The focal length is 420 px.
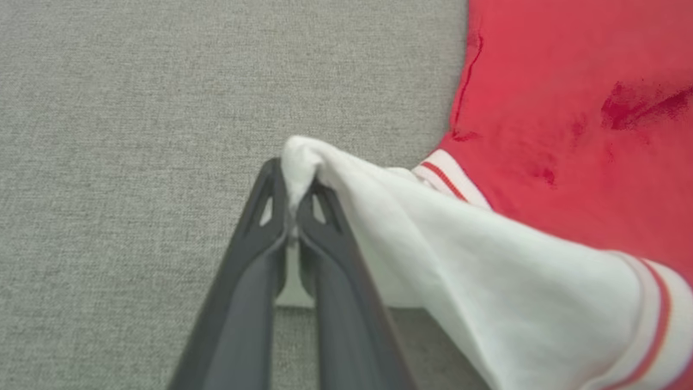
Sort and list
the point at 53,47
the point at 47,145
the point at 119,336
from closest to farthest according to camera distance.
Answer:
the point at 119,336 < the point at 47,145 < the point at 53,47

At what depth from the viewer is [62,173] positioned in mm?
156

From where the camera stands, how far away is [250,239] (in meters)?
0.08

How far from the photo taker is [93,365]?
12.6cm

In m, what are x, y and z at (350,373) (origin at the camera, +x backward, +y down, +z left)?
(-0.063, 0.025, 0.000)

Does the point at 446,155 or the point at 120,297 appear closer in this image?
the point at 120,297

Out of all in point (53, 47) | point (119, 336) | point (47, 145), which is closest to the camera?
point (119, 336)

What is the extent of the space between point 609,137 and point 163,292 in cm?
19.9

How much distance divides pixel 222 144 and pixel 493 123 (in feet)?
0.40

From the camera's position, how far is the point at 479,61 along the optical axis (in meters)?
0.22

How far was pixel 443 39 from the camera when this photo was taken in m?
0.24

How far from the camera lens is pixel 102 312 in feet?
0.44

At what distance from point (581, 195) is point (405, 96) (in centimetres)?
8.3

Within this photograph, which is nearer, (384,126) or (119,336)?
(119,336)

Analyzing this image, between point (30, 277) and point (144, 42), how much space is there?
13.4 cm

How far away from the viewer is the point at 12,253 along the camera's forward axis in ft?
0.45

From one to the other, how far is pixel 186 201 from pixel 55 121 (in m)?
0.08

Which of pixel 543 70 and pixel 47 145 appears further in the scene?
pixel 543 70

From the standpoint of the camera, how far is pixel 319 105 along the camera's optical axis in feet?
0.64

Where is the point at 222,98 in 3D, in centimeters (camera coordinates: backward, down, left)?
(-18.9, -4.6, 5.8)

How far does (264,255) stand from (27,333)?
0.11m

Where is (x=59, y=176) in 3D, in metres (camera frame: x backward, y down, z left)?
(-0.155, -0.007, 0.117)

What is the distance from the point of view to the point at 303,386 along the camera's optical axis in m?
0.14
